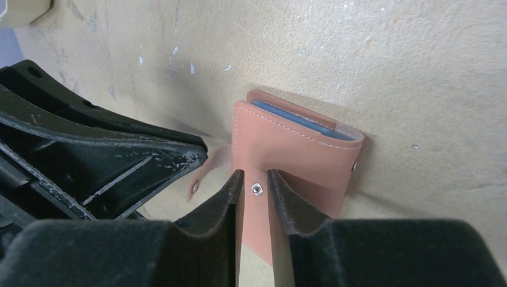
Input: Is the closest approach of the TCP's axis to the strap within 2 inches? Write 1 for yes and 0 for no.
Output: 1
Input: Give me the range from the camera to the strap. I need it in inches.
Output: 7.3
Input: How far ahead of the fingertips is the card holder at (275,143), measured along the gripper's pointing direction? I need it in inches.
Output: 0.4
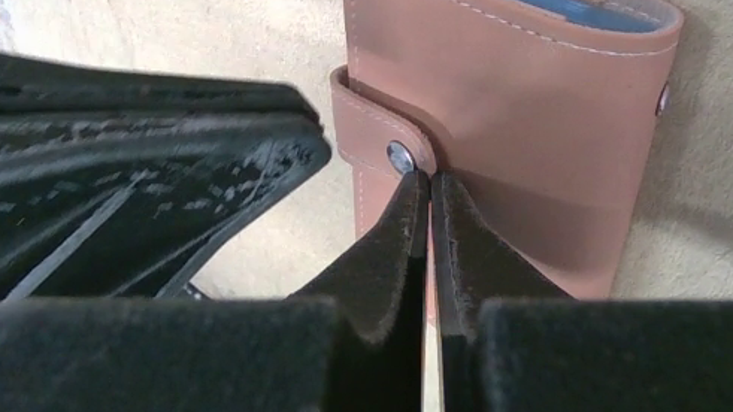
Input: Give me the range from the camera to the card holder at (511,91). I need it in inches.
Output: 4.9
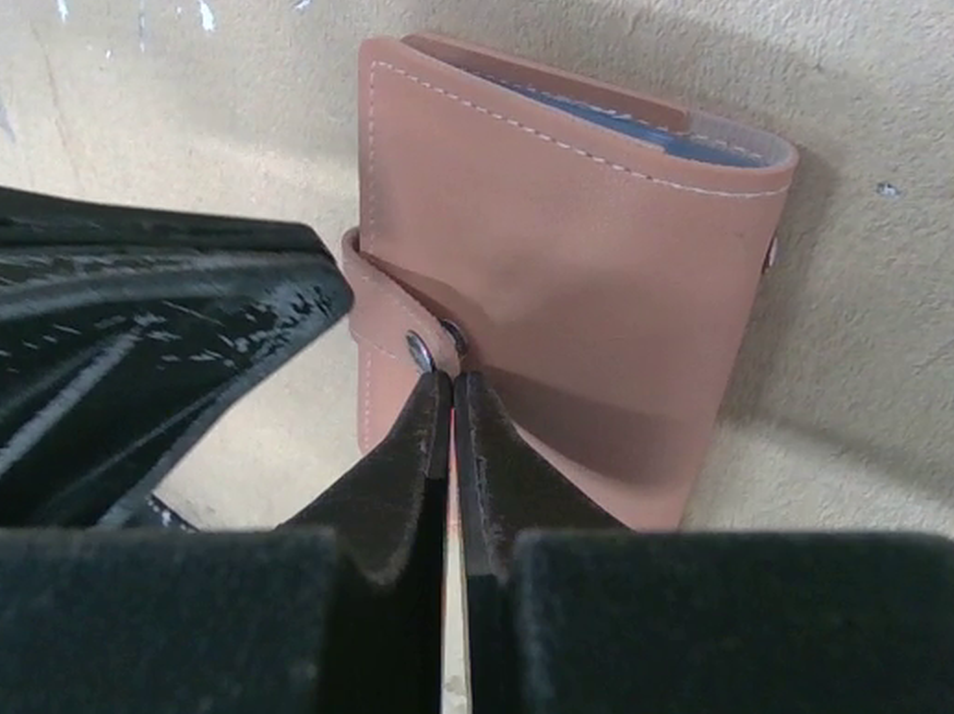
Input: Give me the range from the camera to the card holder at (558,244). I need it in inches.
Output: 4.9
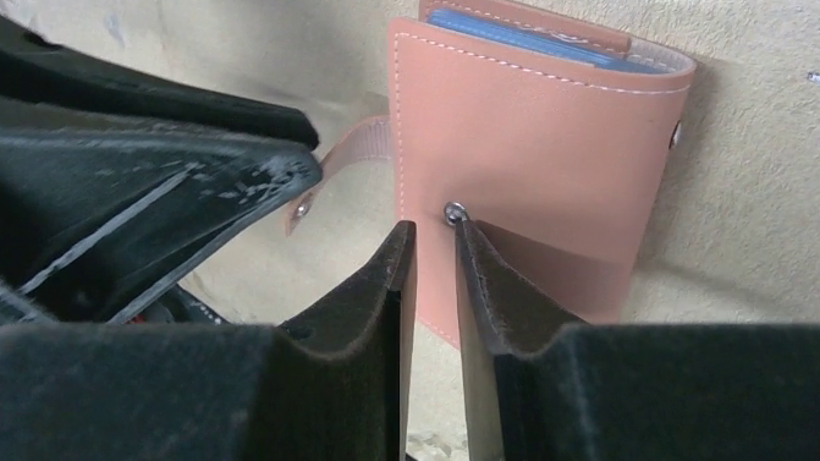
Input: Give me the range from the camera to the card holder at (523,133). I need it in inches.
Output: 5.0
